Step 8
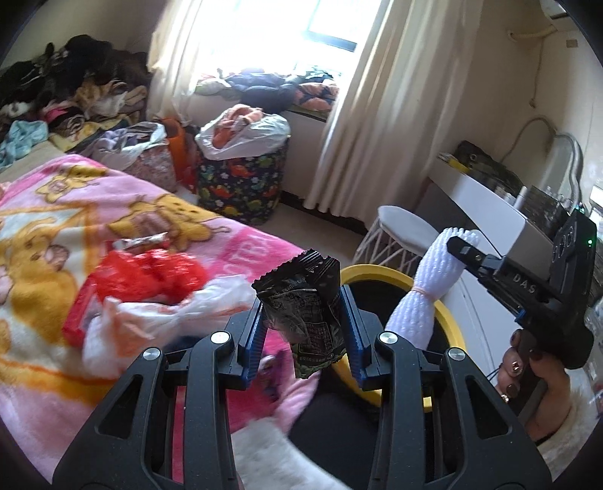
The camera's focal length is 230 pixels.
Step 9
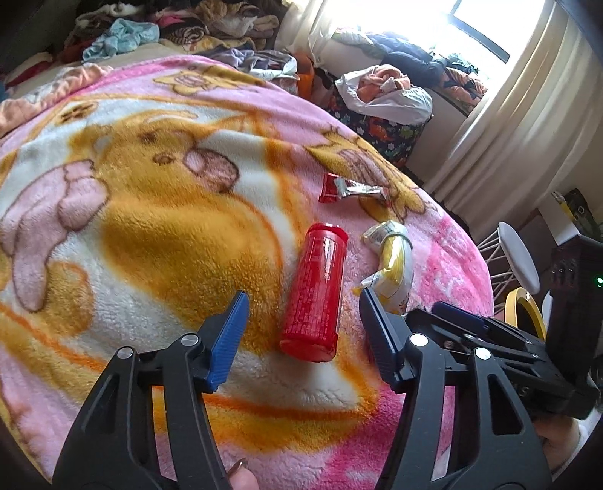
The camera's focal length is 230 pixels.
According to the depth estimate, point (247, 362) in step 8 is 72 mm from the camera.
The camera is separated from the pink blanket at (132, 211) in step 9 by 138 mm.
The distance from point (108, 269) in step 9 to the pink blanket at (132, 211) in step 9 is 48 mm.
